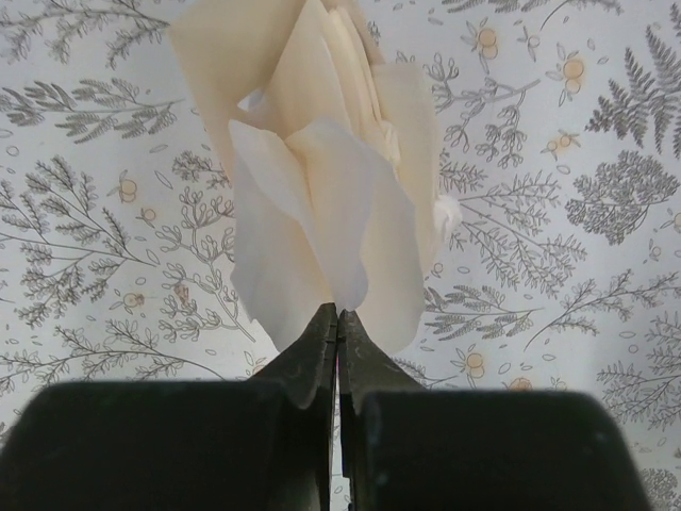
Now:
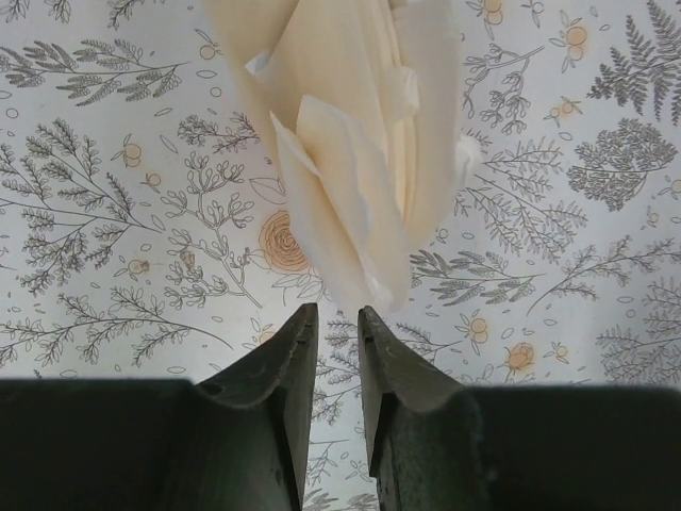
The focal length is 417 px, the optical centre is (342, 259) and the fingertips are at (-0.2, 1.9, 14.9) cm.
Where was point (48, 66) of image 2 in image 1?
[47, 105]
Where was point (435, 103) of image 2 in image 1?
[418, 159]
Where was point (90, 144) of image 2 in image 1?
[87, 180]
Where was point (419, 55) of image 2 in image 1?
[397, 112]
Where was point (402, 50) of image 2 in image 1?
[382, 104]
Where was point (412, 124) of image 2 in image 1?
[396, 177]
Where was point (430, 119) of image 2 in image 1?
[410, 174]
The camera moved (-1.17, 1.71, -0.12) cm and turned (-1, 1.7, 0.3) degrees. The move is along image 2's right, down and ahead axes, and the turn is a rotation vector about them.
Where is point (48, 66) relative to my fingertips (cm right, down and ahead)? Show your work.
Same point in image 1: (47, 105)
Lens distortion: small
Without the rotation = (47, 105) rotated by (1, -1.7, -0.3) degrees = (25, 95)
Parallax in y = 95 - 66 = 29 px
Pixels from centre = 95 - 259 = -164 px
Depth = (focal length · move down - pixels from centre · move ahead) / parallax = (417 · 1.71 - (-164) · (-0.12)) / 29 = (713.07 - 19.68) / 29 = 693.39 / 29 = 23.9 cm
Right of the camera ≈ -17.1 cm
Down from the camera ≈ -11.2 cm
From the fingertips = (right, down, depth) - fingertips = (-17.1, -11.2, 23.9) - (-0.2, 1.9, 14.9) = (-16.9, -13.1, 9.0) cm
Between the fingers? no
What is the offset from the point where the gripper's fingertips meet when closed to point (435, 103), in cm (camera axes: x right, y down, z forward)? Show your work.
Same point in image 1: (418, 159)
Lens distortion: small
Without the rotation = (418, 159) rotated by (1, -1.7, -0.3) degrees = (405, 151)
Parallax in y = 151 - 103 = 48 px
Pixels from centre = 151 - 259 = -108 px
Depth = (focal length · move down - pixels from centre · move ahead) / parallax = (417 · 1.71 - (-108) · (-0.12)) / 48 = (713.07 - 12.96) / 48 = 700.11 / 48 = 14.6 cm
Right of the camera = (x - centre x) · depth / focal length = (435 - 342) · 14.6 / 417 = 3.3 cm
Down from the camera = (y - centre y) · depth / focal length = (103 - 259) · 14.6 / 417 = -5.5 cm
From the fingertips = (right, down, depth) - fingertips = (3.3, -5.5, 14.6) - (-0.2, 1.9, 14.9) = (3.5, -7.4, -0.3) cm
Between the fingers? no
